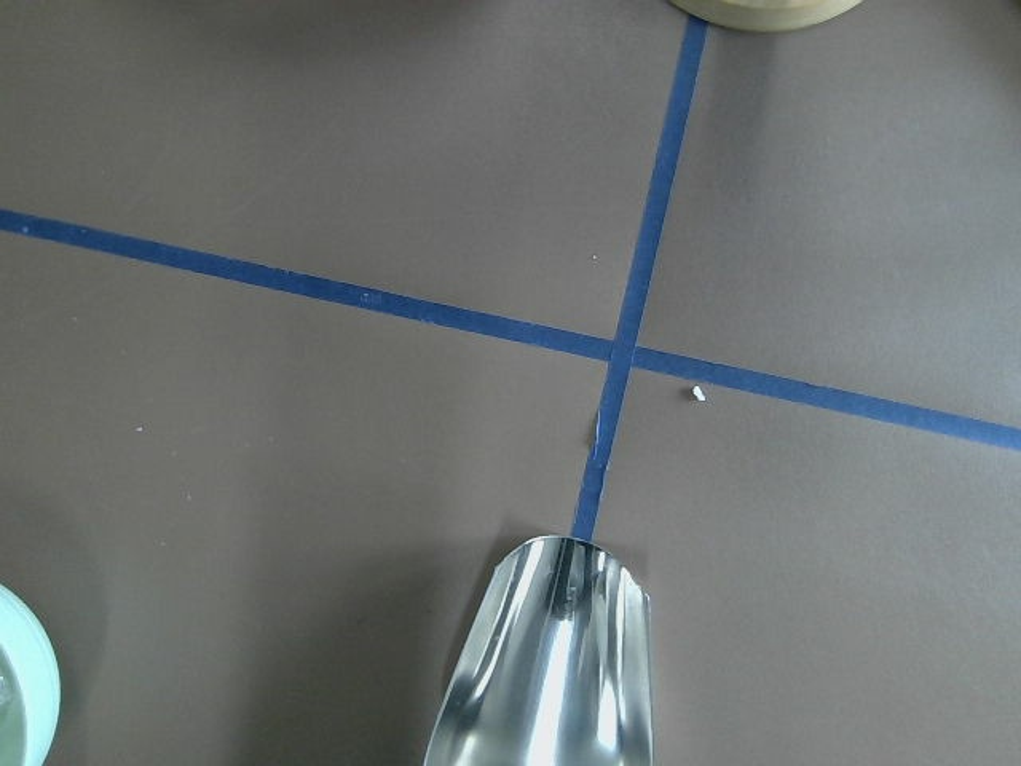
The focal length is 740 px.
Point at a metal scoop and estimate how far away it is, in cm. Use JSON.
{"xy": [551, 690], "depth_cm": 31.8}
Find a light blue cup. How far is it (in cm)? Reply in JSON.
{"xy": [29, 679], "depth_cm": 31.2}
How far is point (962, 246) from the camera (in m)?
0.338
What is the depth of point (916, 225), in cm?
33.8
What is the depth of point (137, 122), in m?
0.345
